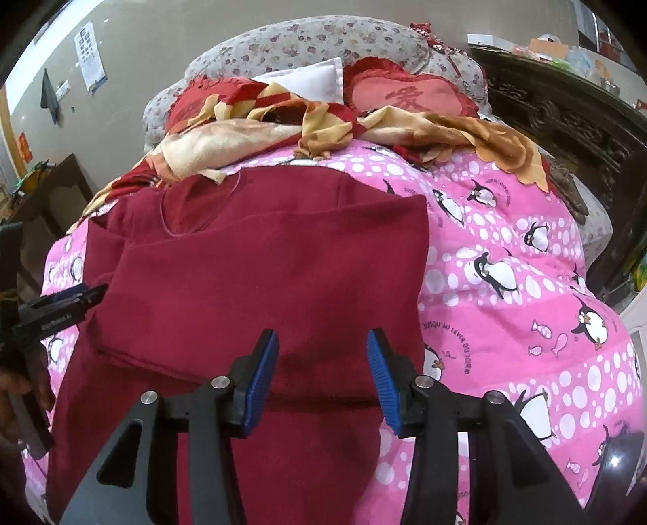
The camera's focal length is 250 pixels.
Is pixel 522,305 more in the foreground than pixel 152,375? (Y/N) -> N
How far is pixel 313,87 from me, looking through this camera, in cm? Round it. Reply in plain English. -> Along the camera's viewing axis, pixel 313,87 is 56 centimeters out.
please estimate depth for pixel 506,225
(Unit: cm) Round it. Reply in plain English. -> The distance between the camera and pixel 506,225 comes out to 27 centimeters.
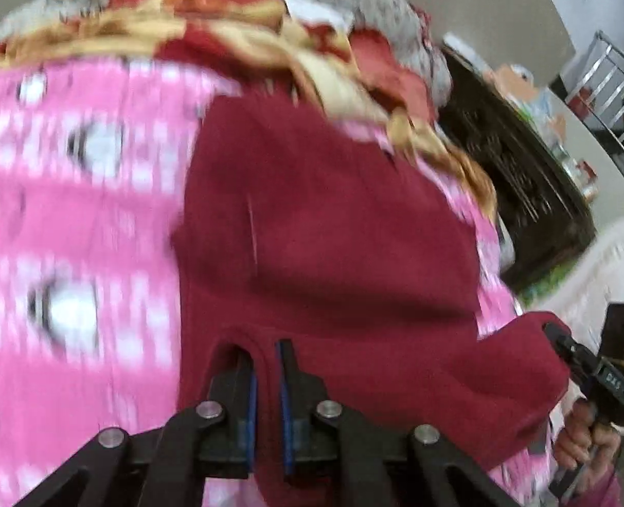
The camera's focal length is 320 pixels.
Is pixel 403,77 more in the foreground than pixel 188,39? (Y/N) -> N
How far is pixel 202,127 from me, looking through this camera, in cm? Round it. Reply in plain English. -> Along the camera's viewing axis, pixel 202,127 is 24 centimeters out.
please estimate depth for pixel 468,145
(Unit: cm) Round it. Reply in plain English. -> The distance between the camera and pixel 468,145 comes out to 118 centimeters.
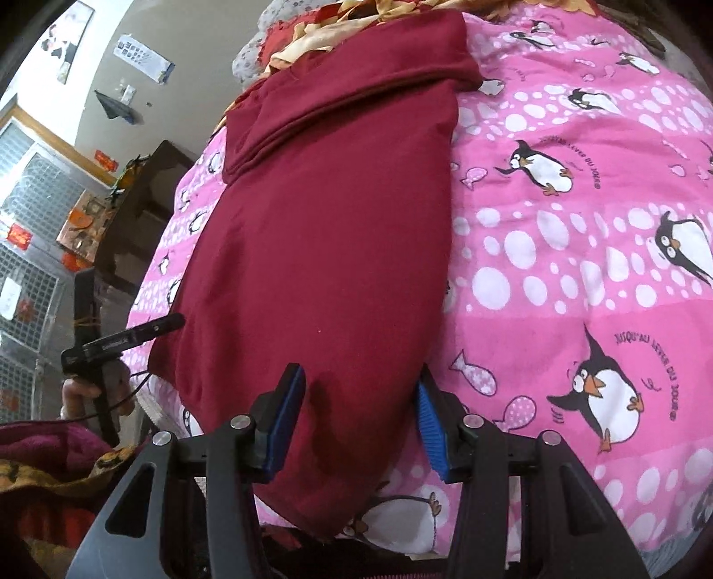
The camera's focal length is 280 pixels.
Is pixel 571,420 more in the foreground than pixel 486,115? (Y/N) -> Y
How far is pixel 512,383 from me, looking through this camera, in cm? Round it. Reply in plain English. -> Along the camera's viewing axis, pixel 512,383 is 10 centimeters out.
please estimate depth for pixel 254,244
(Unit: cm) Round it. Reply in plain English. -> The distance between the camera and pixel 254,244 comes out to 23 centimeters.
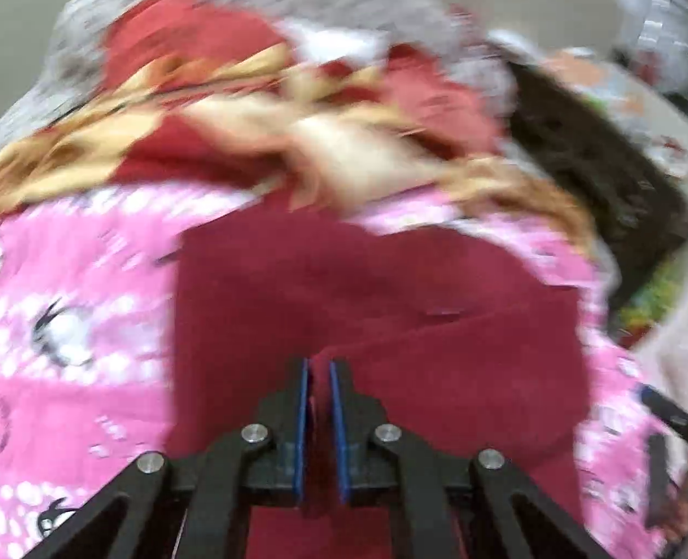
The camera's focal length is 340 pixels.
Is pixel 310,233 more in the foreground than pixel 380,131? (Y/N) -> Y
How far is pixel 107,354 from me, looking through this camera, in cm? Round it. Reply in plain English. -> Along the camera's viewing axis, pixel 107,354 is 18 centimeters out.
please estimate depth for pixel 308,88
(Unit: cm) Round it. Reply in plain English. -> The distance between the camera and pixel 308,88 comes out to 38 centimeters.
